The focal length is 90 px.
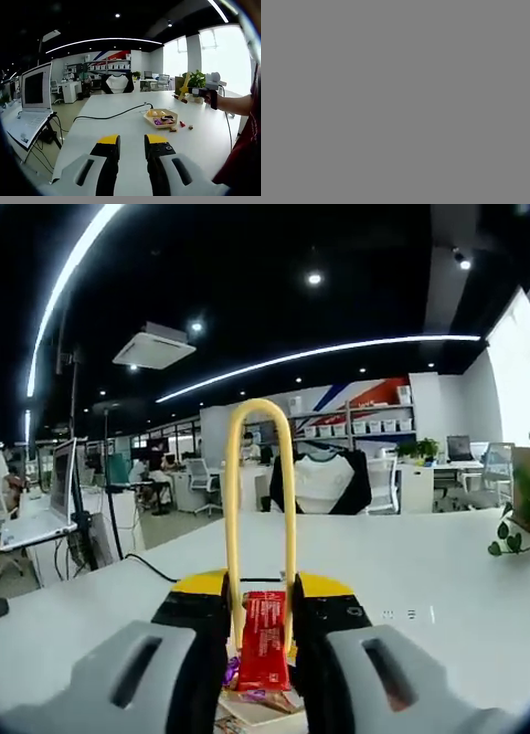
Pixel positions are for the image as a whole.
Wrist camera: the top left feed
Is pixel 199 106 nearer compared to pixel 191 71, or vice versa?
pixel 199 106

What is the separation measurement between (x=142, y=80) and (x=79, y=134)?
2909 mm

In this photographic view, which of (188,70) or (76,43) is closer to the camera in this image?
(188,70)

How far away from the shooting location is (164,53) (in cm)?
378.7

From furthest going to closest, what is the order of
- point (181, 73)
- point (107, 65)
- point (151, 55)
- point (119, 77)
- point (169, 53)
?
point (151, 55), point (107, 65), point (169, 53), point (181, 73), point (119, 77)

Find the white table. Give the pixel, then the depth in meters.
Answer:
(118,122), 0.465 meters

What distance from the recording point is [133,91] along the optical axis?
2.929m

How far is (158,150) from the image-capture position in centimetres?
7.0

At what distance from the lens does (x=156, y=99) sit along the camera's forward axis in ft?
2.969

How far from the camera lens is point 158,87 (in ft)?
9.423

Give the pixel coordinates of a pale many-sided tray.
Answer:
(161, 117)

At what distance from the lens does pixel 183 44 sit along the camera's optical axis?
2.429m

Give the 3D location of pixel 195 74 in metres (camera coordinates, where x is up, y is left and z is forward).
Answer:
(0.263, -0.737, 0.783)

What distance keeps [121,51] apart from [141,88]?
2709 mm

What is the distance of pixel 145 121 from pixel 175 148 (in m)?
0.244

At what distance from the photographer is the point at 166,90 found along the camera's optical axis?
2.636 m

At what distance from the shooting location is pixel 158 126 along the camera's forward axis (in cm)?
39.1

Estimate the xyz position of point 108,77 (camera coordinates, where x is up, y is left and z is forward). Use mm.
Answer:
(283, 352, 1160)

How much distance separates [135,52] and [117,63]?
1.317 m
